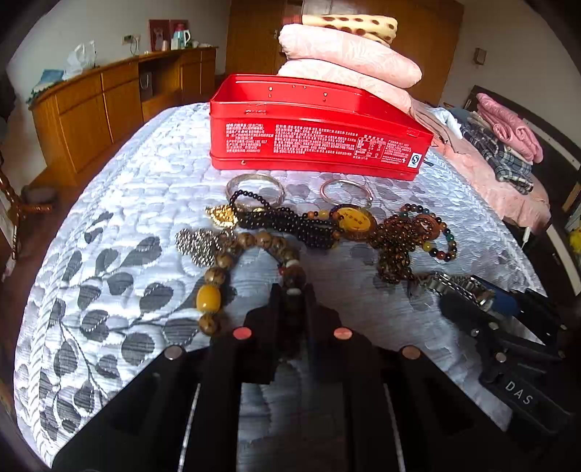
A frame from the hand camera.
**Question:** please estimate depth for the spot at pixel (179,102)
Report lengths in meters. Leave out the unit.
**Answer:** 1.730

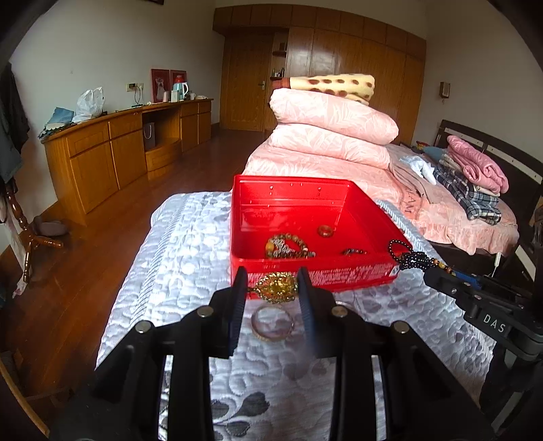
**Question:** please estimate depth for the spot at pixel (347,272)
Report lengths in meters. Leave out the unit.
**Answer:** 0.239

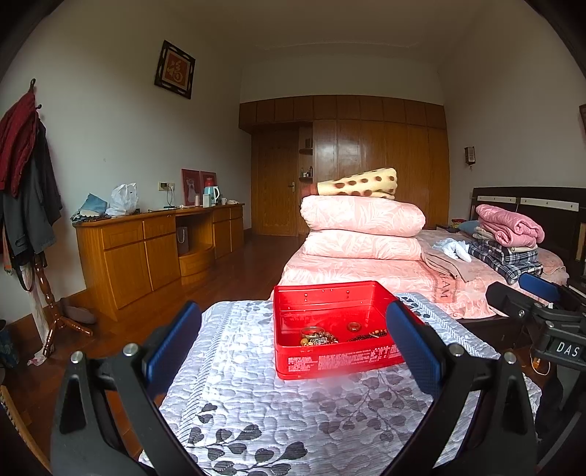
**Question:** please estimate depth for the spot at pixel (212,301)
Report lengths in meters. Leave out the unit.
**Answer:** 1.624

